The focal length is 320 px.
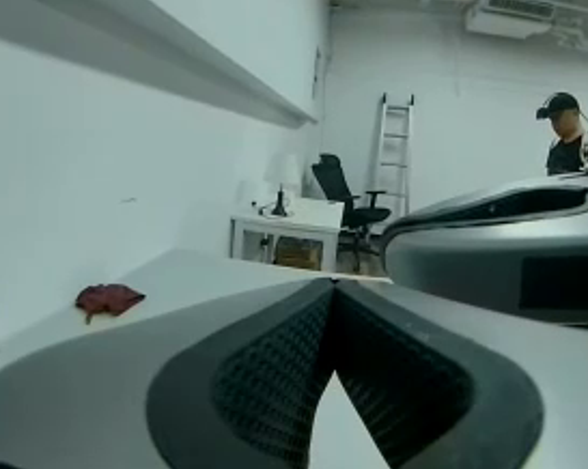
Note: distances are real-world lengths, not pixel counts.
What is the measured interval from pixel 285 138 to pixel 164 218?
5.158 ft

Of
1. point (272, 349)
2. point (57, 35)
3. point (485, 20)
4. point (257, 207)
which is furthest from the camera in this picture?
point (485, 20)

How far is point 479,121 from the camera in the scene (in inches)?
121.82

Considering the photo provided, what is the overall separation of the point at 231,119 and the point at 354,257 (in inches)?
87.11

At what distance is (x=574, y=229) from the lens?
0.09 m

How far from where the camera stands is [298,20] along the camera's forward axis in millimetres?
1702

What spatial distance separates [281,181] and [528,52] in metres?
3.50

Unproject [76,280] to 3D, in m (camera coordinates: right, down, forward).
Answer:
(-0.494, 0.131, 0.711)

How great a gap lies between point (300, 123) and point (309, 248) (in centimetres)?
114.1

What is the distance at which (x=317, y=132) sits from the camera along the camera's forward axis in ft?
10.98

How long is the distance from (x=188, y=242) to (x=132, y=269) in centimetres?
32.8

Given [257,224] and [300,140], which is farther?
[300,140]

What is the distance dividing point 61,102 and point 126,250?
1.469 feet

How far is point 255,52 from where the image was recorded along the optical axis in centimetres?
111.4

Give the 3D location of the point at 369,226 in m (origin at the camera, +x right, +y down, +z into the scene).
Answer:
(0.734, -0.057, 3.193)

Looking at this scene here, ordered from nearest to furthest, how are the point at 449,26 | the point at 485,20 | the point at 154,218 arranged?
1. the point at 154,218
2. the point at 485,20
3. the point at 449,26

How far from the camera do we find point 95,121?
2.123 ft

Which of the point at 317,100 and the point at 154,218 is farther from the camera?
the point at 317,100

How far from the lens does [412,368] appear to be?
8.5cm

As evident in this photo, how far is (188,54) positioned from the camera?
3.014 feet

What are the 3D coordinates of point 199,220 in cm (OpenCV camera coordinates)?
(-37.3, -4.6, 129.1)

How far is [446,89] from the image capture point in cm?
306.6

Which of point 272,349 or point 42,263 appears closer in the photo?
point 272,349
